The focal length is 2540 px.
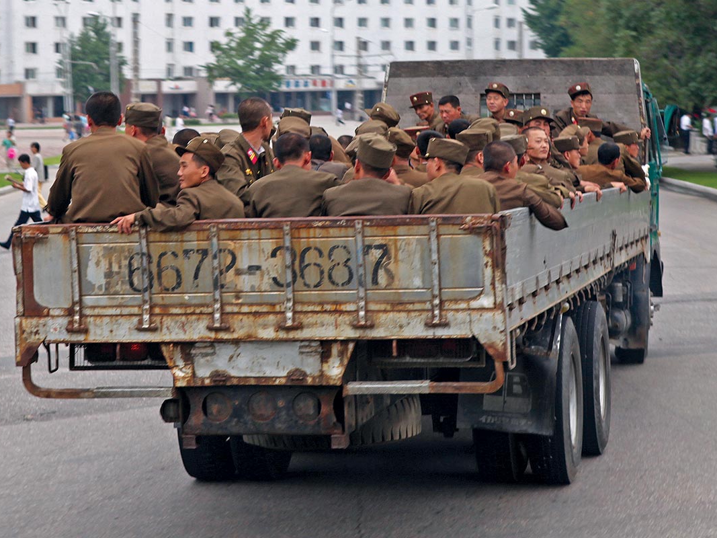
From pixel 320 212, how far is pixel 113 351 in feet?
4.39

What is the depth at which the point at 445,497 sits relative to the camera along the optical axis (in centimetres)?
1374

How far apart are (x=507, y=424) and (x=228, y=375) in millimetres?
1917

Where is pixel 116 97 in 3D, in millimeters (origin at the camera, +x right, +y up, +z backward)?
(-1373, 974, -14387)

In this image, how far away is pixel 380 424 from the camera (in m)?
12.9

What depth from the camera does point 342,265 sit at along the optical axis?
1155cm

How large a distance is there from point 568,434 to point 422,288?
8.91 ft

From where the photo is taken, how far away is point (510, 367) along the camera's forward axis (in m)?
11.7

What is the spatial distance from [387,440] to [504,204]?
4.70 feet

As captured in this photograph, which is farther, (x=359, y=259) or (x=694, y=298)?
(x=694, y=298)

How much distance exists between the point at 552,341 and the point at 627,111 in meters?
12.7

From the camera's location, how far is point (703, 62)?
71405 millimetres

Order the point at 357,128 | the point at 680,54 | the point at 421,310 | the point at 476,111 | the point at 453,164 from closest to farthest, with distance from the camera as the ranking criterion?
the point at 421,310 → the point at 453,164 → the point at 357,128 → the point at 476,111 → the point at 680,54

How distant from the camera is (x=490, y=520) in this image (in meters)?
12.7

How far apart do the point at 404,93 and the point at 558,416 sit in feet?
49.2

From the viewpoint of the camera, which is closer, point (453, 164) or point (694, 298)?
point (453, 164)

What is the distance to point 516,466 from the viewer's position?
46.4 ft

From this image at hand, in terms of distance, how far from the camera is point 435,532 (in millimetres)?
12298

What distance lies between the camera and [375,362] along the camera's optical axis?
12039 mm

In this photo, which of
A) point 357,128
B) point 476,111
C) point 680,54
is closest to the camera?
point 357,128

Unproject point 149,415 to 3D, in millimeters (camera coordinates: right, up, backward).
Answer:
(-1554, -1092, -18855)

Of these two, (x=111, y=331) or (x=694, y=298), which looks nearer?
(x=111, y=331)

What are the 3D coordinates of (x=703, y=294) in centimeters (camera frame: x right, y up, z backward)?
(428, -31, -3142)
